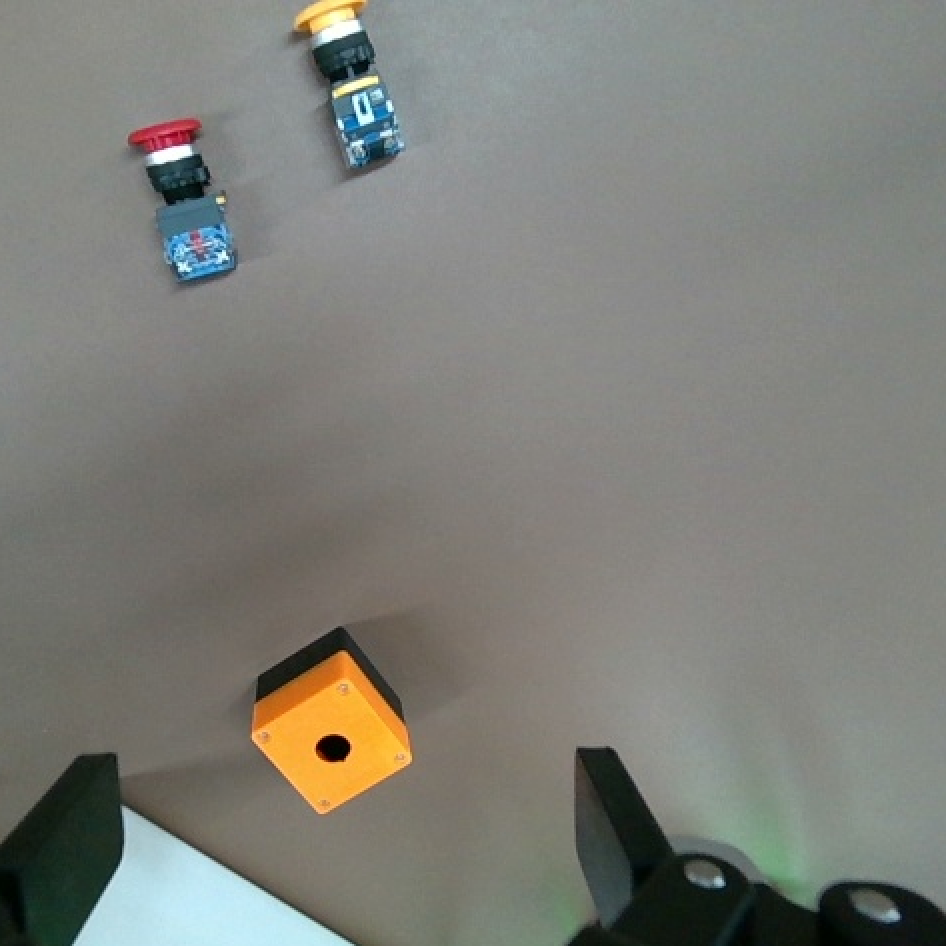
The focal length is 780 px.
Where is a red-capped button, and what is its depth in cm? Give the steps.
Pixel: (157, 139)
Opposite edges: (133, 143), (201, 126)
Span in the image = √((201 - 133)² + (143 - 126)²) = 70 px
True span ≈ 3.5 cm
Depth = focal length × true span / span in the image = 780 × 3.5 / 70 = 39.0 cm
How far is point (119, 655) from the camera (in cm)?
50.9
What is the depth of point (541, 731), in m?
0.568
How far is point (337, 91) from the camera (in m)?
0.382
